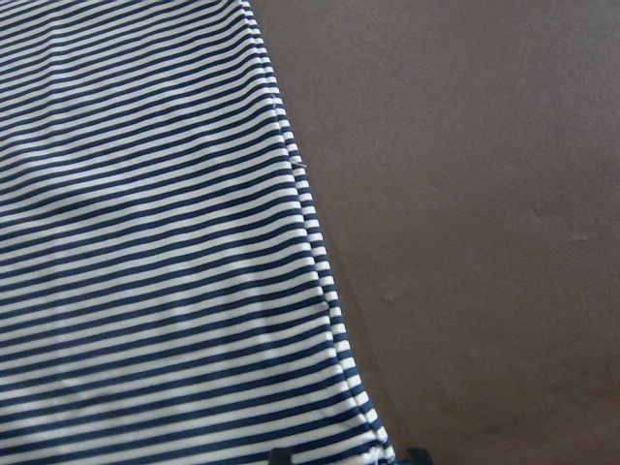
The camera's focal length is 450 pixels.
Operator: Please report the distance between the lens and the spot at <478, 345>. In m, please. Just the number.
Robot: 0.163
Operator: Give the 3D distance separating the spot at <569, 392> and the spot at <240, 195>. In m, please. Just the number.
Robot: 0.146
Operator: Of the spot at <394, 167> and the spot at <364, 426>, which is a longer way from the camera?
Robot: spot at <394, 167>
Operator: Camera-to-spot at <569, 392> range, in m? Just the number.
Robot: 0.153
